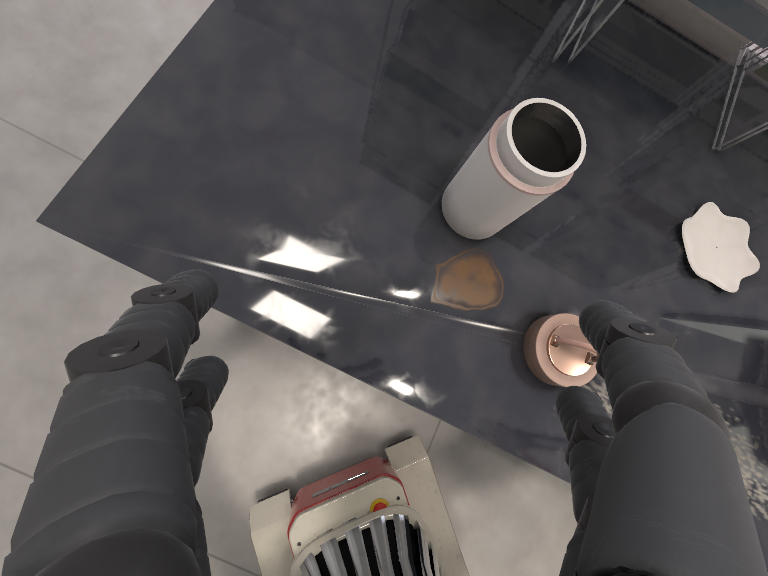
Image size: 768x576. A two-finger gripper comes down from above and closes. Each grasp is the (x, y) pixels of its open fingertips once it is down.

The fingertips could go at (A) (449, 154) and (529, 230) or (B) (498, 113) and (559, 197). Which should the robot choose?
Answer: B

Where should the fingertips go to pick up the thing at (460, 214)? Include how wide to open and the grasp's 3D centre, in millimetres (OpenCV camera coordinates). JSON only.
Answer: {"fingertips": [[485, 122], [560, 198]], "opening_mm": 90, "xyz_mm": [117, -108, 292]}

